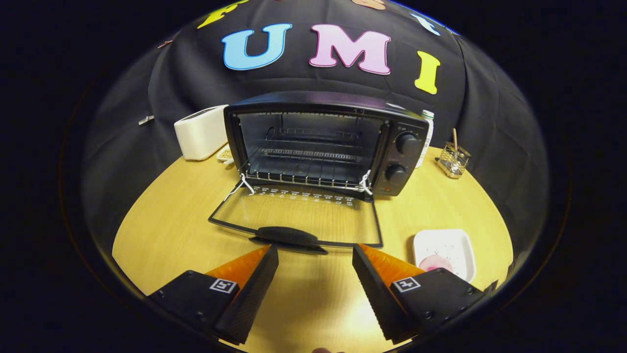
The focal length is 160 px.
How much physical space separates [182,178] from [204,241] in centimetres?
28.6

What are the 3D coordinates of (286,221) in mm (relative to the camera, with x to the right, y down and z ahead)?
(-55, 78, 273)

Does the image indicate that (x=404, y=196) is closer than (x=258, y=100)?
No

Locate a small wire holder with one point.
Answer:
(453, 159)

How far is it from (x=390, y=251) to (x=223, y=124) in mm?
624

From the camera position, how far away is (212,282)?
60mm

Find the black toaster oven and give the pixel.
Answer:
(324,141)

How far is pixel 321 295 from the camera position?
17.1 centimetres

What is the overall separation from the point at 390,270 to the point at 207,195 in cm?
38.5

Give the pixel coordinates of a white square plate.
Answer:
[453,245]

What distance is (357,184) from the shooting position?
0.971 ft

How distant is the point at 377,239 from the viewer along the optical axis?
0.811ft

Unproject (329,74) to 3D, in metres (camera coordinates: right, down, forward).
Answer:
(0.051, -0.535, 0.541)

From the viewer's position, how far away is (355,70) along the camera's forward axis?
525 mm

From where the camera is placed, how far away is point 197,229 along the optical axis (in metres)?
0.24

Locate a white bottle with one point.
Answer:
(428, 130)

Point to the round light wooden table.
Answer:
(166,235)

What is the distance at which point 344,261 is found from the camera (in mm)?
216

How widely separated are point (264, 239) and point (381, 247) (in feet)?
0.63

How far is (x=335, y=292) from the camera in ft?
0.57

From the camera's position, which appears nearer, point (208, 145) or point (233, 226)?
point (233, 226)

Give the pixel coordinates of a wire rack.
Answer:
(305,169)

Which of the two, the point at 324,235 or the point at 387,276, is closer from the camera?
the point at 387,276
